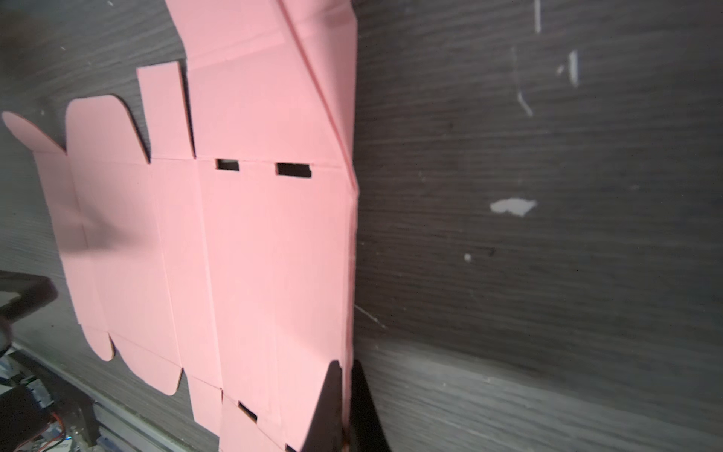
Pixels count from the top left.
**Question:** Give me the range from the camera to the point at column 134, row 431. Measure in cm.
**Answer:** 25.9

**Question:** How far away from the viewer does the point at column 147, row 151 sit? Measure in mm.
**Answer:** 150

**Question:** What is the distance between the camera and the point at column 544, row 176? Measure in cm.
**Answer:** 8.1

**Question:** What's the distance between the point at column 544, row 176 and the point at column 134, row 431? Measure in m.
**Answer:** 0.393

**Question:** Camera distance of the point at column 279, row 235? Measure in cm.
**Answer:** 11.7

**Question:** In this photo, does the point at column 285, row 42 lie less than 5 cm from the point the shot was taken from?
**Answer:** nope

